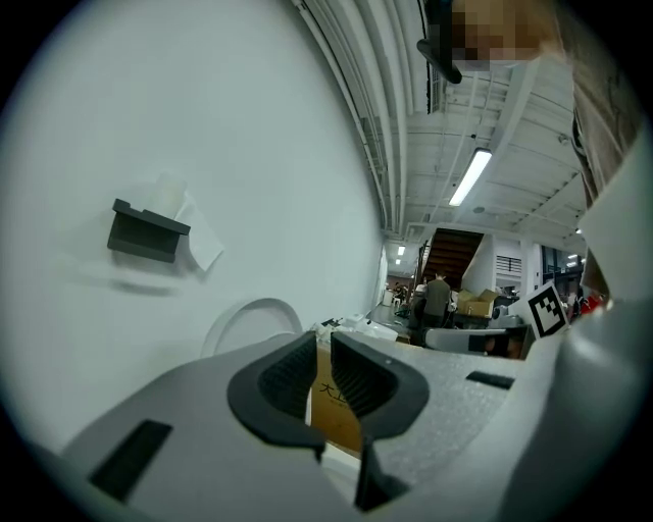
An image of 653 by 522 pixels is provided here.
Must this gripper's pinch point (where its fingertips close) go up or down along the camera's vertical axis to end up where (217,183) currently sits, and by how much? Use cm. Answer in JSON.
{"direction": "up", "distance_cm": 28.1}

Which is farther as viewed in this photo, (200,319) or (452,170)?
(452,170)

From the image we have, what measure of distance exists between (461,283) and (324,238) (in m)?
5.112

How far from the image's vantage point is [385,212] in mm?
2859

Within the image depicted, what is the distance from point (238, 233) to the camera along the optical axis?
47.9cm

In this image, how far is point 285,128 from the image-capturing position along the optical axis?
56.6cm

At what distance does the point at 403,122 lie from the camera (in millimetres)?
1069

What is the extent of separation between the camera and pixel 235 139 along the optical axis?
390mm

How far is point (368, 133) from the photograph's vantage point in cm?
141.8

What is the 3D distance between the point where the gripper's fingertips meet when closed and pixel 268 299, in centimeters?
35.4

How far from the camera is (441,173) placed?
189.5 centimetres

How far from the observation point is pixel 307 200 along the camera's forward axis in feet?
2.679

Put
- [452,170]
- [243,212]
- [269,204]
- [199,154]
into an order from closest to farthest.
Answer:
[199,154] → [243,212] → [269,204] → [452,170]

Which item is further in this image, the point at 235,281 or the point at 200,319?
the point at 235,281

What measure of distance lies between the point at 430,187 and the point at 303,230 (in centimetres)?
270.6

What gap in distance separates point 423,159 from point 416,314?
2862mm

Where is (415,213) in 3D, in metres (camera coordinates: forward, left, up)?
(3.193, -2.098, 1.039)

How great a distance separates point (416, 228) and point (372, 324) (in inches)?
115.49

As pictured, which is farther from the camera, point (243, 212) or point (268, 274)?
point (268, 274)

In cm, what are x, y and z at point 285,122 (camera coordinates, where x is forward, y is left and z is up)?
(55.8, 18.2, 62.2)

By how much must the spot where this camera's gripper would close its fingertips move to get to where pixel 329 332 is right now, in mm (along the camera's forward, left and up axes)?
(885, -19, -460)

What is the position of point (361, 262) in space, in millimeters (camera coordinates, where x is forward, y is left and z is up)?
(2148, -520, -59)

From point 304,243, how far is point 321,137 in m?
0.705

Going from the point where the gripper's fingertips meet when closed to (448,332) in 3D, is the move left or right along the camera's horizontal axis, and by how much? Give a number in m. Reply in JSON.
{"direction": "right", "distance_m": 0.132}

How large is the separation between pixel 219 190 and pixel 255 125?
0.297m

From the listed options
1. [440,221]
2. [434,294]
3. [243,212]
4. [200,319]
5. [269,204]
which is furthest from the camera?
[440,221]

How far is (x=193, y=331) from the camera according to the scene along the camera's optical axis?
0.355 metres
